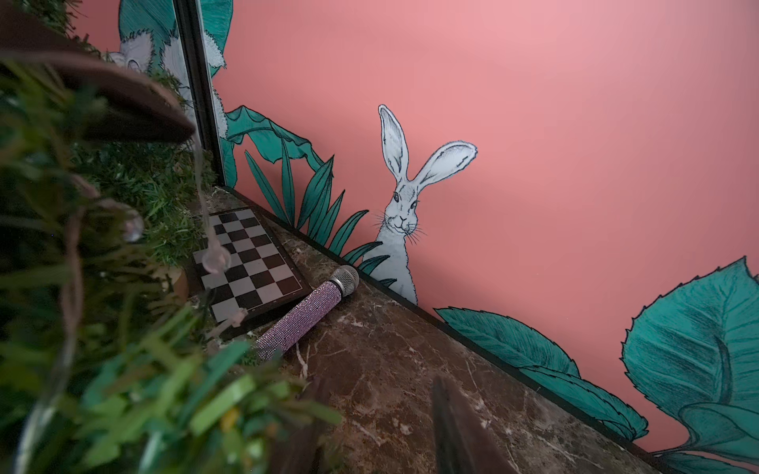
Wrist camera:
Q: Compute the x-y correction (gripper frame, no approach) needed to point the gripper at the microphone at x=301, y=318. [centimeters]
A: left 11.3; down 18.1
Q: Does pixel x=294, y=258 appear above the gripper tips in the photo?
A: yes
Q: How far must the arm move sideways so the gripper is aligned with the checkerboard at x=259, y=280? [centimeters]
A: left 19.7
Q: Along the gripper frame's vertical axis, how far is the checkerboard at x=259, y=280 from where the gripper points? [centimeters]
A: down 16.1
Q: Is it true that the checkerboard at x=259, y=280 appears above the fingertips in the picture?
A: yes
